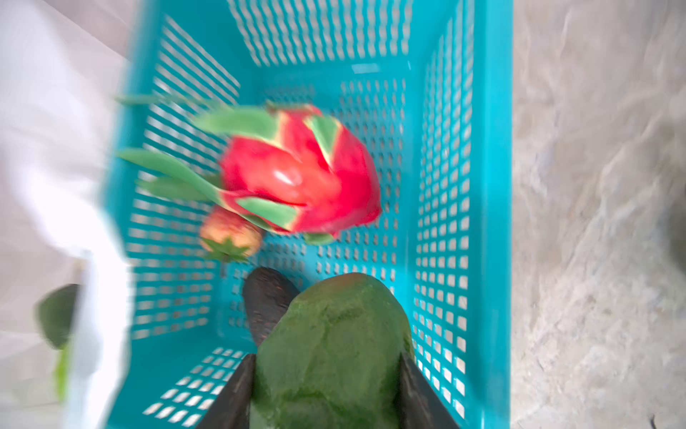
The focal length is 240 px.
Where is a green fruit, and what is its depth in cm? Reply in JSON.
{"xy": [327, 373], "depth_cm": 7.3}
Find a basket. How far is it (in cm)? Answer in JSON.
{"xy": [401, 66], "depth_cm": 24.6}
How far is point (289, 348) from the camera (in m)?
0.079
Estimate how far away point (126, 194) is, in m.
0.180
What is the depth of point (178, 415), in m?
0.169
